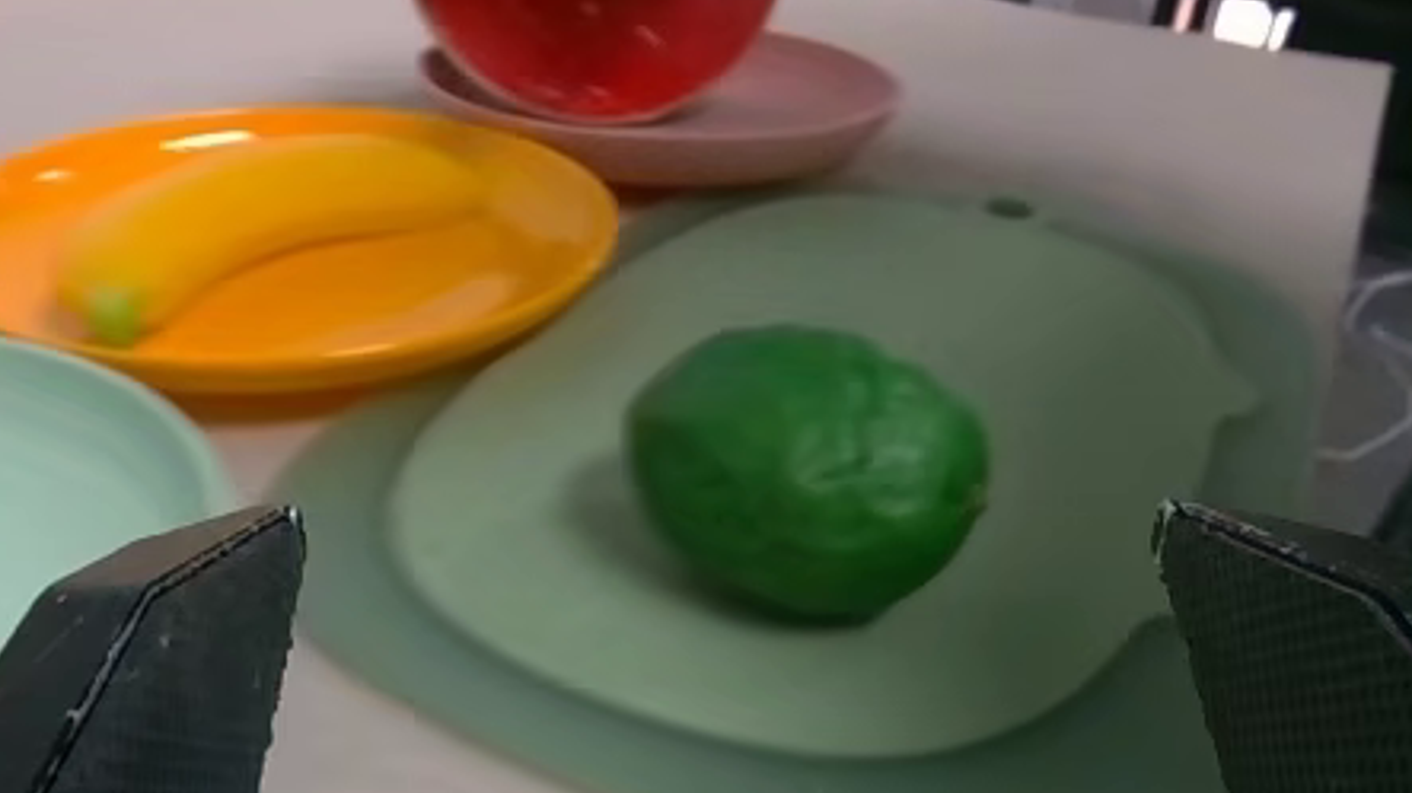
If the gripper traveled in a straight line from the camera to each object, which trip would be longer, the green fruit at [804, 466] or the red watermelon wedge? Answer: the red watermelon wedge
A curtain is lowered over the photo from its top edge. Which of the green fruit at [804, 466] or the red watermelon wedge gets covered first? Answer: the red watermelon wedge
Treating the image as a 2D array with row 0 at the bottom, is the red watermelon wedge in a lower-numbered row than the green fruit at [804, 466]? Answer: no
